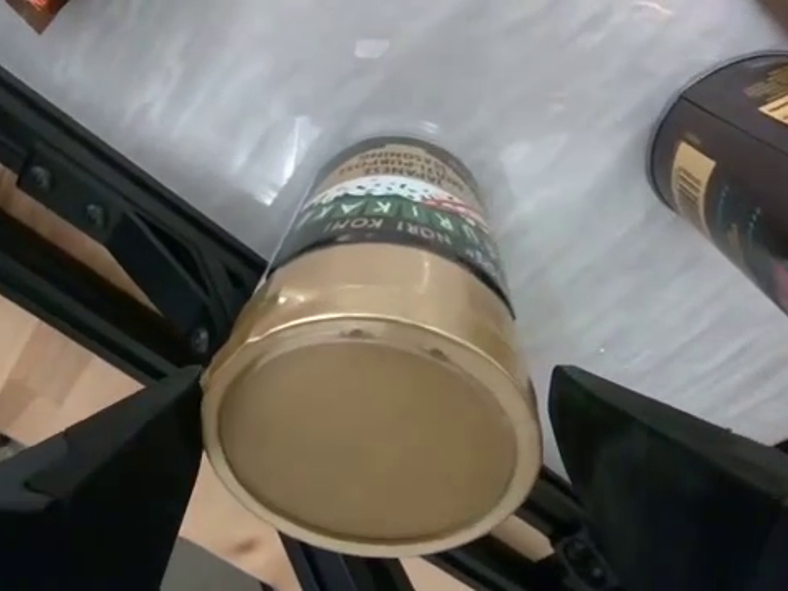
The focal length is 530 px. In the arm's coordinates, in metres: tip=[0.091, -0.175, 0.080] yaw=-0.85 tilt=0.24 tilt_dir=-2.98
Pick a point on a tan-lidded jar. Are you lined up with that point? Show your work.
Tan-lidded jar: at (375, 417)
Spot straight below the gripper: (385, 392)
Error right in the picture ≈ -0.001 m
Error up in the picture ≈ 0.009 m (measured parallel to the ground, though from here the point appears below the landing spot)
Picture right, in the arm's axes = (cos(yaw), sin(yaw)) = (cos(-0.85), sin(-0.85)) = (0.660, -0.751)
Picture up, in the arm's axes = (-sin(yaw), cos(yaw)) = (0.751, 0.660)
Move = error right × picture right + error up × picture up = -0.001 × (0.660, -0.751) + 0.009 × (0.751, 0.660) = (0.006, 0.007) m
New position = tip + move = (0.091, -0.175) + (0.006, 0.007) = (0.097, -0.168) m
Distance to move = √(0.006² + 0.007²) = 0.009 m
Lined up (within 0.02 m)? 0.009 < 0.02, so yes
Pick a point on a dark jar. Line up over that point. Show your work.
Dark jar: at (769, 164)
Spot straight below the gripper: (385, 392)
Error right in the picture ≈ 0.075 m
Error up in the picture ≈ 0.040 m
Picture right, in the arm's axes = (cos(yaw), sin(yaw)) = (cos(-0.85), sin(-0.85)) = (0.660, -0.751)
Picture up, in the arm's axes = (-sin(yaw), cos(yaw)) = (0.751, 0.660)
Move = error right × picture right + error up × picture up = 0.075 × (0.660, -0.751) + 0.040 × (0.751, 0.660) = (0.080, -0.030) m
New position = tip + move = (0.091, -0.175) + (0.080, -0.030) = (0.171, -0.205) m
Distance to move = √(0.080² + (-0.030)²) = 0.085 m
Lined up to begin with (within 0.02 m)? 0.085 ≥ 0.02, so no
